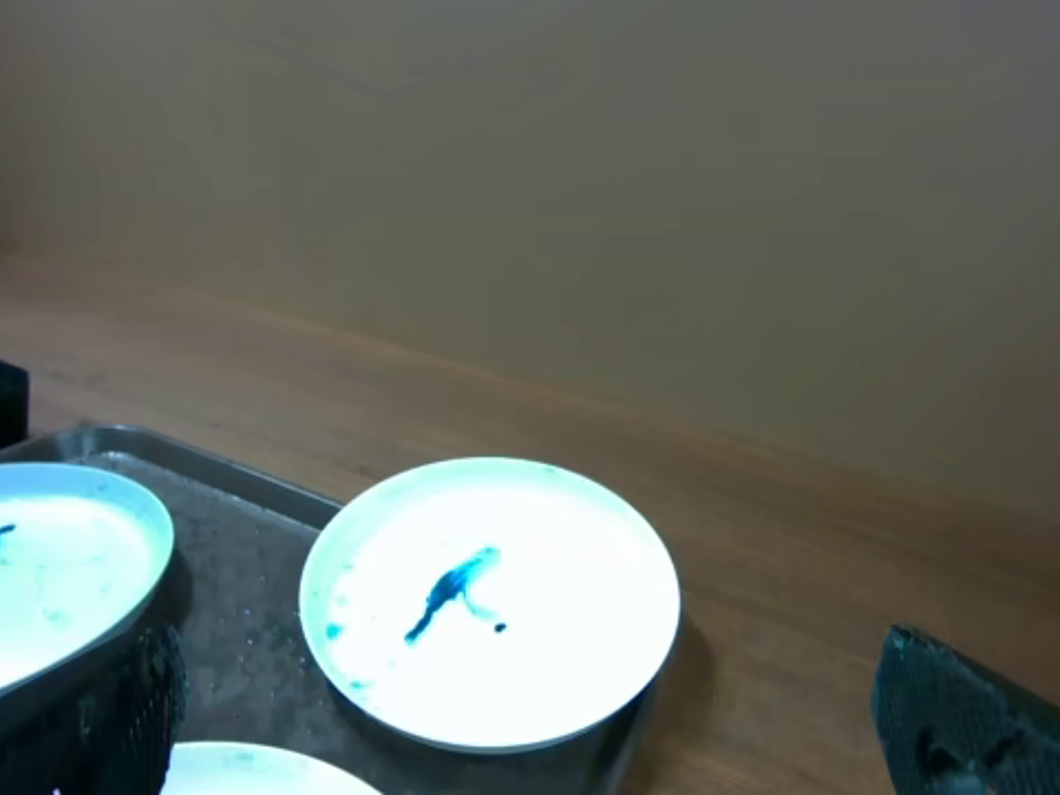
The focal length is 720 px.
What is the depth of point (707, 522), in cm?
49.2
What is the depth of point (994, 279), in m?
0.511
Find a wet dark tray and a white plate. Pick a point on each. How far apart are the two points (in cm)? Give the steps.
Wet dark tray: at (250, 520), depth ≈ 42.2 cm
White plate: at (533, 654), depth ≈ 33.9 cm
Offset across the image ≈ 17.4 cm
Depth offset = 42.2 − 33.9 = 8.3 cm
Total distance = √(offset across the image² + depth offset²) = √(17.4² + 8.3²) = 19.3 cm
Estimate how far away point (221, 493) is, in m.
0.445
